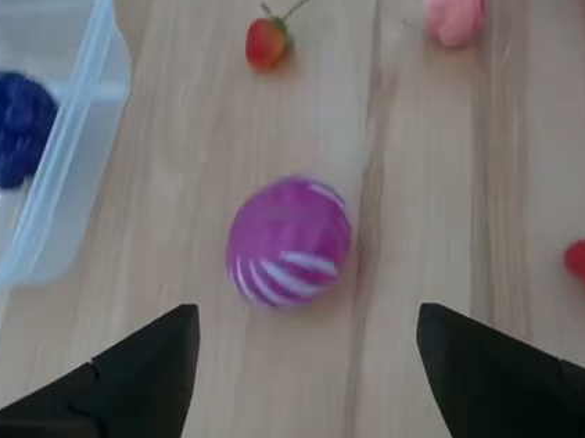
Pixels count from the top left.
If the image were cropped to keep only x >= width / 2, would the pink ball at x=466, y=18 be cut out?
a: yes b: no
b
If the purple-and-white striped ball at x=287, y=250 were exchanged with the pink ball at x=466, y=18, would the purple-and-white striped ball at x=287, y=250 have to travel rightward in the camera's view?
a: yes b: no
a
